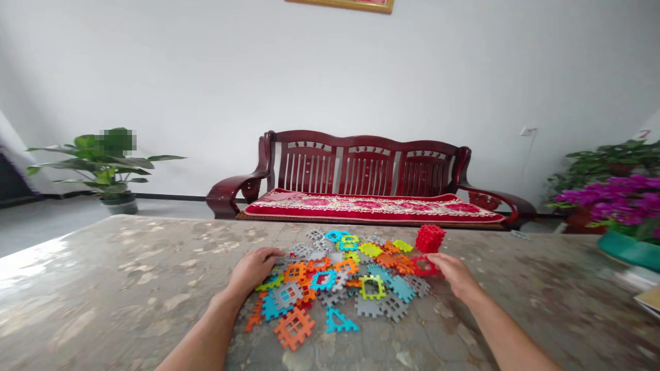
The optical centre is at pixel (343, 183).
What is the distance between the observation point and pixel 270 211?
88.4 centimetres

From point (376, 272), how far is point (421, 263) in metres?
0.127

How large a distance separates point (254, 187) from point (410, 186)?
1240 millimetres

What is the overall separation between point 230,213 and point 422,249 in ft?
3.036

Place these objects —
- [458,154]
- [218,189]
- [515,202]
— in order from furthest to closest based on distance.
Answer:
[458,154]
[515,202]
[218,189]

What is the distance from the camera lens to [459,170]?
1.413m

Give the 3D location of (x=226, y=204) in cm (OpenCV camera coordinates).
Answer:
(-59.5, 14.4, 82.8)

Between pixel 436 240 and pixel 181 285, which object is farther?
pixel 436 240

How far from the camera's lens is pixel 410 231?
0.612 metres

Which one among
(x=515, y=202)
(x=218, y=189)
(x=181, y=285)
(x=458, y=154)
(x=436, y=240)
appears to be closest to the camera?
(x=181, y=285)

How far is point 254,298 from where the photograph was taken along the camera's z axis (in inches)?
12.48

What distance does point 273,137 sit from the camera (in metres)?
1.251

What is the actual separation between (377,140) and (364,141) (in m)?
0.115

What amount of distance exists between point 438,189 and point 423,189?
136 mm

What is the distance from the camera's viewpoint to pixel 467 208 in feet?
3.978

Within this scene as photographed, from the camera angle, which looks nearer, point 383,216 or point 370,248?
point 370,248

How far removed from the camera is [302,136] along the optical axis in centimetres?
128.8

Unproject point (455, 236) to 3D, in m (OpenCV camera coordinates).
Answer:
(0.423, 0.265, 0.608)

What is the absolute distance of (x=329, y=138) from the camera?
1312 mm

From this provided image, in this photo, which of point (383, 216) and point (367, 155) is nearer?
point (383, 216)

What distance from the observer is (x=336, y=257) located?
0.419 metres

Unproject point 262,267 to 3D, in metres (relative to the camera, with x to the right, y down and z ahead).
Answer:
(-0.171, 0.240, 0.346)

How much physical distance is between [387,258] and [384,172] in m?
1.075
